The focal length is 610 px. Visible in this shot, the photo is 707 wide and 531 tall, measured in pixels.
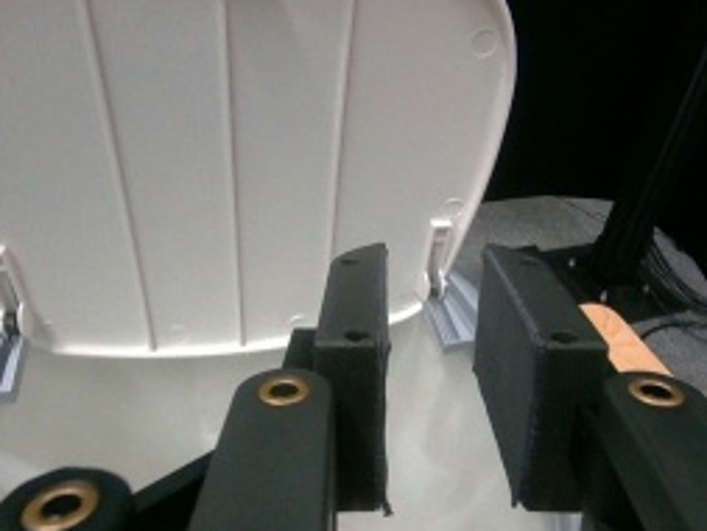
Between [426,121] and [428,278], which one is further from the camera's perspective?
[428,278]

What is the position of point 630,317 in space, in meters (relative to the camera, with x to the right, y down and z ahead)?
(0.703, 0.131, 1.515)

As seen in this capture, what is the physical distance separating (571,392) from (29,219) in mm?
166

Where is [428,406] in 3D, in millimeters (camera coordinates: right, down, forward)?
(33, 61, 260)

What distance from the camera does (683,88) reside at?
1232mm

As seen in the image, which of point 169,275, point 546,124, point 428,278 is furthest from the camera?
point 546,124

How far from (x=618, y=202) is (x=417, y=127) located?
56.46 inches

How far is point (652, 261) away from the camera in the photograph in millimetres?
1557

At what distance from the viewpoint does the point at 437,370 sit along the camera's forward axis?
0.25 m

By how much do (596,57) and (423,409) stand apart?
1.30 metres

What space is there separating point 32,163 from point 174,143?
3.9 centimetres

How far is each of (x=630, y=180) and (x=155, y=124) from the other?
4.749 ft

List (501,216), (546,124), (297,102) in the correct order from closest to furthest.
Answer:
(297,102) < (546,124) < (501,216)

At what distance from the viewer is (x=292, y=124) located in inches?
7.07

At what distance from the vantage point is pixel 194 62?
0.531 feet

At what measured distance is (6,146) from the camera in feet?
0.55

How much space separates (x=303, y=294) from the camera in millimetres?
226

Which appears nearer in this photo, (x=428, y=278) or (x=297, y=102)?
(x=297, y=102)

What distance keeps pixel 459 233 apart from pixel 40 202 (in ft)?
0.44

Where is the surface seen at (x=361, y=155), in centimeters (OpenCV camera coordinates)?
(0.3, -3.5, 19.2)

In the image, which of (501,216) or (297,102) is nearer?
(297,102)

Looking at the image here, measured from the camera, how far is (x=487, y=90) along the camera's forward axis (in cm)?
18.3

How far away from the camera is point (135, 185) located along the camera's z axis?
18.3cm
